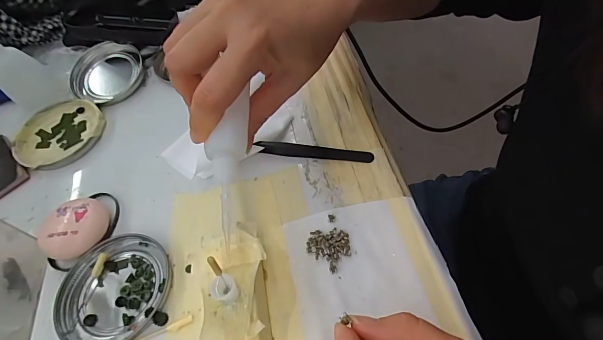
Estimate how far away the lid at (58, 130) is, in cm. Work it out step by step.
Edges: (14, 158), (103, 113)
Real size ≈ 9.8 cm
Size in the image = √((103 − 14)² + (158 − 113)²) = 100 px
Focal length ≈ 350 px
Distance = focal length × real size / size in the image = 350 × 9.8 / 100 = 34.3 cm
